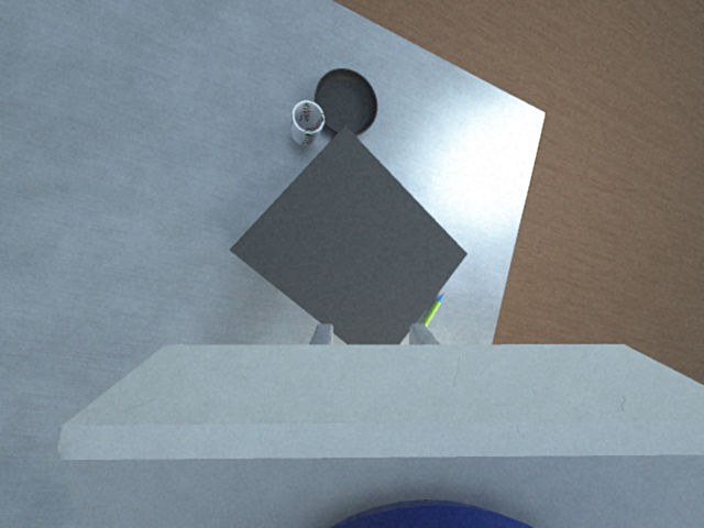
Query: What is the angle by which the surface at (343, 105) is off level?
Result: 0°
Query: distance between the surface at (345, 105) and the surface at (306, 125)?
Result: 6.6 cm
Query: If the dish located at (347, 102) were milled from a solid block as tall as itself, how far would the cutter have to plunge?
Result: 1.4 cm
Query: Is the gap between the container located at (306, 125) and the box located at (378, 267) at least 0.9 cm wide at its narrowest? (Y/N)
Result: Y
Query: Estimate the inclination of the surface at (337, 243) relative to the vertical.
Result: 90°
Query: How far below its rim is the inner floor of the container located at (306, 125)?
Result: 4.3 cm
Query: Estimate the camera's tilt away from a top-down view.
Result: 17°
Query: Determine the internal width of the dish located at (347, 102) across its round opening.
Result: 8.4 cm
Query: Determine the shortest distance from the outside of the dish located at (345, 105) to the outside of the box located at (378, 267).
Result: 0.8 cm
